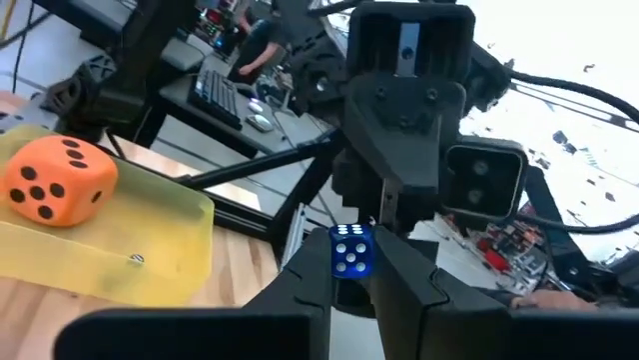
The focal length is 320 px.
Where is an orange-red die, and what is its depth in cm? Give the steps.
Position in the image: (61, 175)
Edge pixels: (49, 224), (70, 137)
Span in pixels = sqrt((70 - 49)^2 + (224 - 137)^2) = 89 px
Actual span: about 10.5 cm
Depth = focal length * actual span / span in pixels = 320 * 10.5 / 89 = 37.8 cm
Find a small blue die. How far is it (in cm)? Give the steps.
Position in the image: (351, 236)
Edge pixels: (350, 225), (350, 278)
Span in pixels = 278 - 225 = 53 px
Actual span: about 1.6 cm
Depth = focal length * actual span / span in pixels = 320 * 1.6 / 53 = 9.7 cm
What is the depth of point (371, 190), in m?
0.20
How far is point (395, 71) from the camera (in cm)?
17.6
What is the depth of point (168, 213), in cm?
50.6
